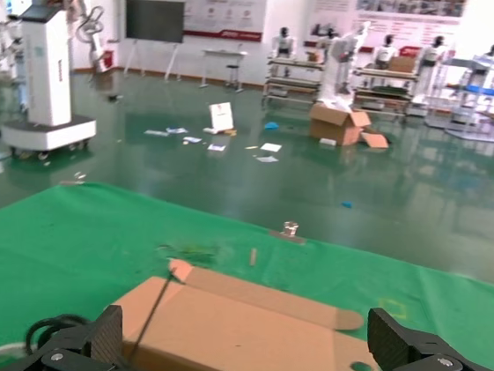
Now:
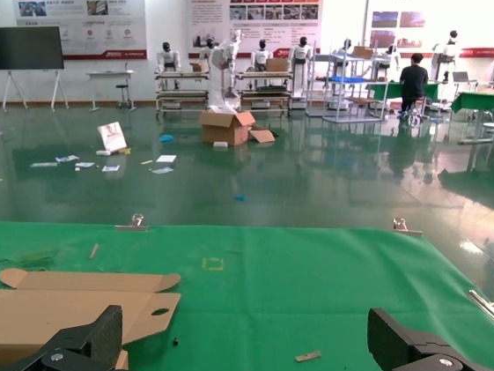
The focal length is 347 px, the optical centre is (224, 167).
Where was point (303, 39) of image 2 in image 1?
[439, 38]
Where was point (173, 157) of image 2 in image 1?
[278, 147]
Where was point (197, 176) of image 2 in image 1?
[300, 171]
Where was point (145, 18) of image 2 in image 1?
[267, 1]
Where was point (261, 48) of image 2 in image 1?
[387, 44]
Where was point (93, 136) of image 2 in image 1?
[199, 112]
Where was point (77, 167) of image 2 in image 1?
[186, 141]
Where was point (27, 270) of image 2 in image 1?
[191, 263]
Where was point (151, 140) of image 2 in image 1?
[252, 124]
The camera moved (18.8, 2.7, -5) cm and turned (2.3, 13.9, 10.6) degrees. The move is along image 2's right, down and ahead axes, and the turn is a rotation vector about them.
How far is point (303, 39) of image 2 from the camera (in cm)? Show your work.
Match in image 1: (439, 38)
Lens distortion: small
Without the rotation = (439, 38) rotated by (-2.3, -13.9, -10.6) degrees = (312, 40)
Parallax in x = 312 − 303 = 9 px, too small to triangulate
Depth ≈ 673.8 cm
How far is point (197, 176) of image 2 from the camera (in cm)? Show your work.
Match in image 1: (300, 171)
Lens distortion: small
Without the rotation = (300, 171) rotated by (-2.3, -13.9, -10.6) degrees = (216, 179)
Parallax in x = 216 − 197 = 19 px
Pixels from centre = 216 − 224 = -8 px
Depth = (focal length × move right − pixels from centre × move ahead) ÷ parallax = (347 × 18.8 − (-8) × (-5)) ÷ 19 = (6523.6 − 40) ÷ 19 = 6483.6 ÷ 19 = 341.2 cm
